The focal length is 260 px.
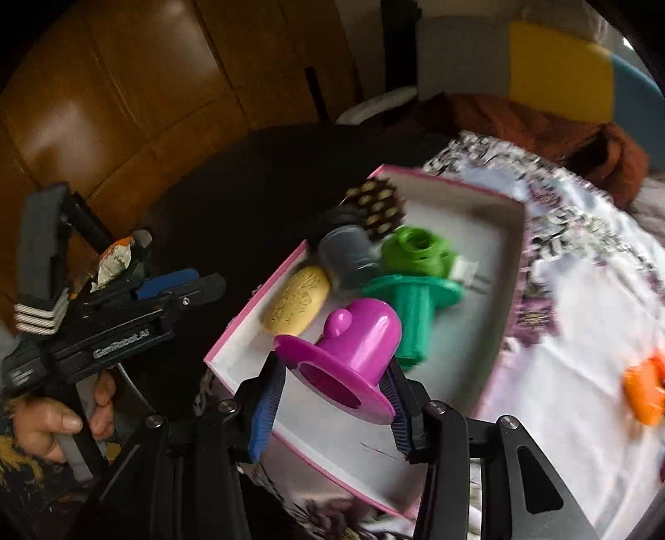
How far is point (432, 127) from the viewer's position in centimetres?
60.3

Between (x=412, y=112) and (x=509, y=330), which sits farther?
(x=412, y=112)

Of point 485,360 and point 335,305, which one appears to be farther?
point 335,305

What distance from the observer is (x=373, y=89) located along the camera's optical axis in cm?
109.5

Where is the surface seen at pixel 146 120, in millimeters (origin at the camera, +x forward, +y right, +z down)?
(543, -617, -572)

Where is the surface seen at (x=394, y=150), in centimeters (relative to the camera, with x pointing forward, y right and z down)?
(37.8, 10.8, -23.8)

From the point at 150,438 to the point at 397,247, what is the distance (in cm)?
19.5

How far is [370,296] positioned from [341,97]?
4.404ft

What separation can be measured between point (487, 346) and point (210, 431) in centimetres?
18.7

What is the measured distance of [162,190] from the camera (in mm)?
712

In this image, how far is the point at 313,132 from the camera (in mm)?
523

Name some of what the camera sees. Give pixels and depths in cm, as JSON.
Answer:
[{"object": "purple cup", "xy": [353, 353], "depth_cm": 9.2}]

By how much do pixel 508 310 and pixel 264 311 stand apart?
20.4cm

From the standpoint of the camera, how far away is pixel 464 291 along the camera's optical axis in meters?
0.198

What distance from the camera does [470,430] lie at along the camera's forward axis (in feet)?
0.221

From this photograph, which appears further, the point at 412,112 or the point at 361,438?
the point at 412,112

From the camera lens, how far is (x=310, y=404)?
0.584ft

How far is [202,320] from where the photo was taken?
26.0 cm
